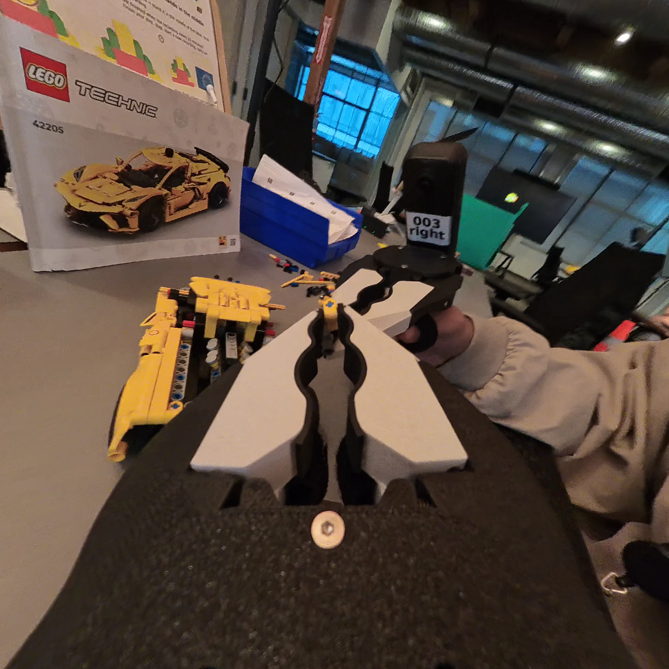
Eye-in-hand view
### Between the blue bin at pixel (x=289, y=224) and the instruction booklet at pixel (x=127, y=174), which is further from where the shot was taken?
My answer is the blue bin.

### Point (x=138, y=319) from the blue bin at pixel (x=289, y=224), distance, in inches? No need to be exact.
About 13 in.

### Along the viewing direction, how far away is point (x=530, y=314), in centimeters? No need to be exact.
Looks like 126 cm.

